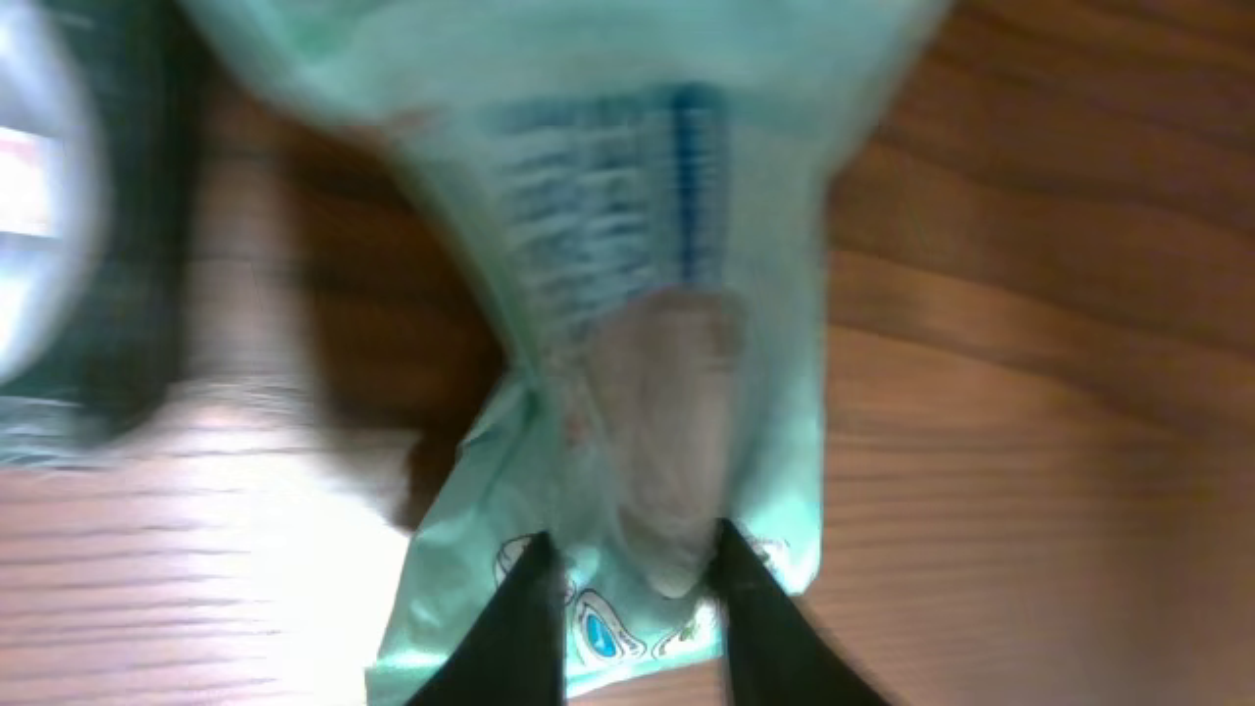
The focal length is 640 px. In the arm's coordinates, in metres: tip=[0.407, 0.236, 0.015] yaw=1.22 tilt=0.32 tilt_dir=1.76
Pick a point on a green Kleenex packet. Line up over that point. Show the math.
Green Kleenex packet: at (620, 134)
Where the gripper would land: (620, 583)
Offset right in the image ≈ 0.003 m
Offset up in the image ≈ 0.065 m
Image right, in the arm's axes = (cos(yaw), sin(yaw)) = (cos(1.22), sin(1.22)) = (0.344, 0.939)
Image up, in the arm's axes = (-sin(yaw), cos(yaw)) = (-0.939, 0.344)
Move = offset right × image right + offset up × image up = 0.003 × (0.344, 0.939) + 0.065 × (-0.939, 0.344) = (-0.060, 0.025) m
New position = tip + move = (0.407, 0.236) + (-0.060, 0.025) = (0.347, 0.261) m
Distance to move = √((-0.060)² + 0.025²) = 0.065 m
Lined up already (within 0.02 m)? 0.065 ≥ 0.02, so no
